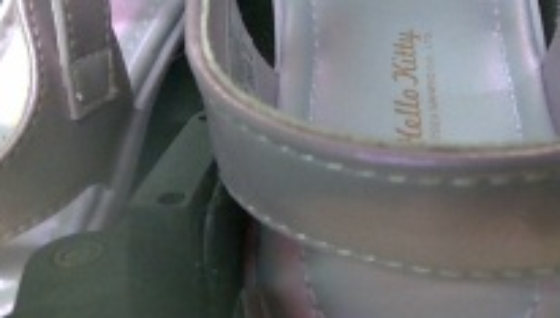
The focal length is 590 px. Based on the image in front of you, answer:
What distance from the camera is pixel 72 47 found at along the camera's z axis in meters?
0.11

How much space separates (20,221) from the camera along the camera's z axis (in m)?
0.11

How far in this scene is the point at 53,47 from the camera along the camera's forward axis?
0.353 feet

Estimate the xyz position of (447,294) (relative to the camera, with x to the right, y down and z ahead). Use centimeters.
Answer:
(2.3, 1.8, 8.0)

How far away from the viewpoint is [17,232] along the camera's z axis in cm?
11.0

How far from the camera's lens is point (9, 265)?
0.393 feet

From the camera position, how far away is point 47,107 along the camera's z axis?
4.24 inches

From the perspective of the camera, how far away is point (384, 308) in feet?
0.26

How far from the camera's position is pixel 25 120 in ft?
0.35

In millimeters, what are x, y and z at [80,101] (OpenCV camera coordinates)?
(-36, -11, 112)

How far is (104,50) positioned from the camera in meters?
0.11

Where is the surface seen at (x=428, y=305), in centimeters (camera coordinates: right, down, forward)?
(2.0, 2.0, 8.0)
